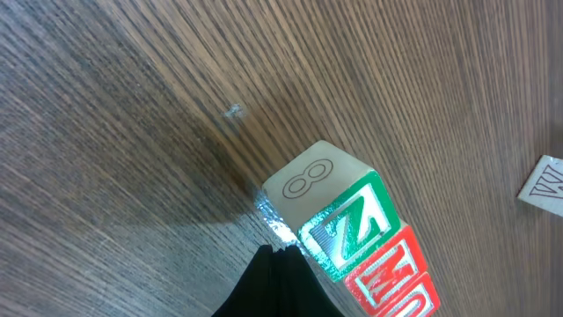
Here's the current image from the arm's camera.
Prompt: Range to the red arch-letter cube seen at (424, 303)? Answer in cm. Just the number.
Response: 11.6

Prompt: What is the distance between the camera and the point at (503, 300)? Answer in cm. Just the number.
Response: 23.1

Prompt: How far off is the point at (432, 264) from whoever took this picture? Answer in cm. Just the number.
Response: 17.0

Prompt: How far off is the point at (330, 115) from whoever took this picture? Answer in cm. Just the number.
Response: 10.7

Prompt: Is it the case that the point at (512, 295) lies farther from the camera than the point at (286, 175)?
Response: yes

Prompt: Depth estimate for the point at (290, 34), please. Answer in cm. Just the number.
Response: 9.1

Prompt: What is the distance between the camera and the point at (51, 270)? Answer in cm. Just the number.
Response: 8.7

